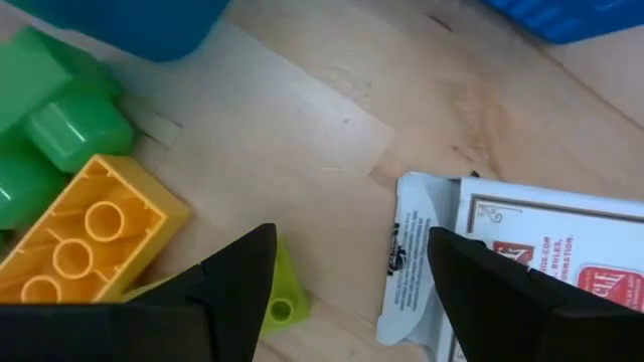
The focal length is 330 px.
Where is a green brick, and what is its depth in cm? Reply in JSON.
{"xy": [55, 125], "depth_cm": 10.1}
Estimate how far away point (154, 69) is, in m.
0.128
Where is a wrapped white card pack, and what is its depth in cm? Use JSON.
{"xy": [559, 228], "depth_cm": 10.6}
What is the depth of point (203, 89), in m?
0.127
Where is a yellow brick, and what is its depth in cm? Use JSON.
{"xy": [86, 236], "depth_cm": 10.8}
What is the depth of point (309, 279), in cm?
12.6
